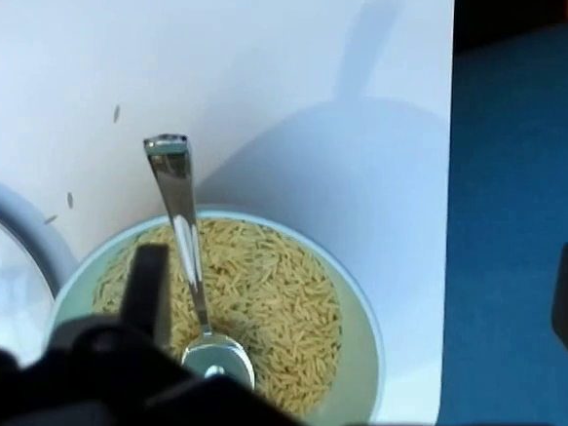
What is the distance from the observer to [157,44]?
34.4 centimetres

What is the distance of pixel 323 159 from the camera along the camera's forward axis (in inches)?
14.39

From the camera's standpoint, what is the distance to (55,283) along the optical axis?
37.8 cm

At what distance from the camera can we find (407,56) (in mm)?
352

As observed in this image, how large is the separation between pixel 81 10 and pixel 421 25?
165 mm

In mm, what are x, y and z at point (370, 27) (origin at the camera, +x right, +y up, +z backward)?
(41, 90, -347)

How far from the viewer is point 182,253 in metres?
0.309

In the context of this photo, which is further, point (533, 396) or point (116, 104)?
point (533, 396)

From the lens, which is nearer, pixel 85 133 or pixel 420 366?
pixel 85 133

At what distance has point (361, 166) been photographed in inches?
14.46

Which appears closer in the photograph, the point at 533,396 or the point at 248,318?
the point at 248,318

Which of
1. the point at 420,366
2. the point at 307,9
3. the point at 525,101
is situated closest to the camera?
the point at 307,9

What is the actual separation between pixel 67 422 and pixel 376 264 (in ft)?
0.929

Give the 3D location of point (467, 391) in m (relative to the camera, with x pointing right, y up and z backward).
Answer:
(0.150, -0.147, -0.610)

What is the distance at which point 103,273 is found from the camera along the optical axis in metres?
0.322

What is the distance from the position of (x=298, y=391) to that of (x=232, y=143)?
133mm

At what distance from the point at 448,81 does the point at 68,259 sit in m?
0.216

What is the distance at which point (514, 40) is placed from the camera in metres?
0.603

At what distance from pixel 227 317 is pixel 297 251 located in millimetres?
58

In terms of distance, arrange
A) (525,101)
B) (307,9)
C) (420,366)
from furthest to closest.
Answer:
(525,101), (420,366), (307,9)

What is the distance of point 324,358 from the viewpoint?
36.7 centimetres

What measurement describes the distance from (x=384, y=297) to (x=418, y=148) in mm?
82

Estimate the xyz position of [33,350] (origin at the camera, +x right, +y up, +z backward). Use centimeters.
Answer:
(-13.8, -7.6, -38.5)
